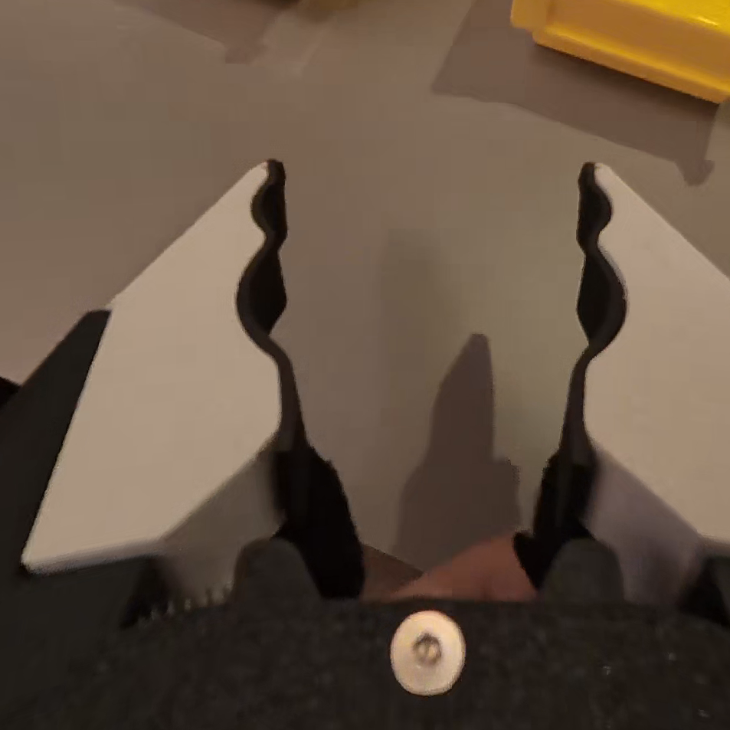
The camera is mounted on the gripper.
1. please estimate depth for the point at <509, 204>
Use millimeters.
I'd say 214 millimeters.
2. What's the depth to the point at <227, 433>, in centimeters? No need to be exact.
It's roughly 8 centimeters from the lens.
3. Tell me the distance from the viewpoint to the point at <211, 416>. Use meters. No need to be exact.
Maybe 0.08 meters.
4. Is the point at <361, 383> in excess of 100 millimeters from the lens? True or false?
True.
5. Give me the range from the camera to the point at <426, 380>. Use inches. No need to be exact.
8 inches, roughly.
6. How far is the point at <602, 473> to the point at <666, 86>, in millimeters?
About 216 millimeters, straight-line.
